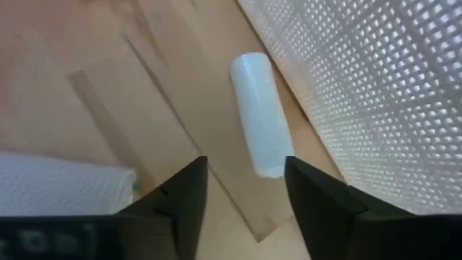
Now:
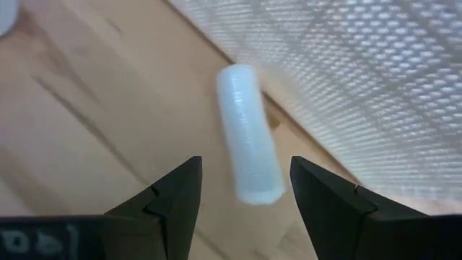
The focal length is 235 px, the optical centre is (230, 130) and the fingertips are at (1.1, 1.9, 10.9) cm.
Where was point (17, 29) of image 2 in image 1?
out of view
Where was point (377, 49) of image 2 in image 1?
[388, 70]
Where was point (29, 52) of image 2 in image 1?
[120, 10]
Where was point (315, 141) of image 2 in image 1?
[321, 142]
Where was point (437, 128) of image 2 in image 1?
[424, 155]
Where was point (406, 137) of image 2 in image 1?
[396, 157]
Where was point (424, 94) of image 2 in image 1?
[419, 122]
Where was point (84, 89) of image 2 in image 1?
[157, 51]
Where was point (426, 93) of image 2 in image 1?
[420, 121]
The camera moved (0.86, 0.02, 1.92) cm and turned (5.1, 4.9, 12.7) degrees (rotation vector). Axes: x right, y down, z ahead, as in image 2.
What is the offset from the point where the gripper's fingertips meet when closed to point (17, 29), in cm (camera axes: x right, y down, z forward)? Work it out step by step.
Match in image 1: out of view, so can't triangulate
Depth ≈ 13.2 cm
Right of the camera ≈ -12.1 cm
Down from the camera ≈ -5.8 cm
Offset = (right, down, depth) - fingertips = (-12.1, -5.8, 13.2) - (1.1, 1.9, 10.9) = (-13.2, -7.7, 2.3) cm
Is that point where the fingertips would close? no
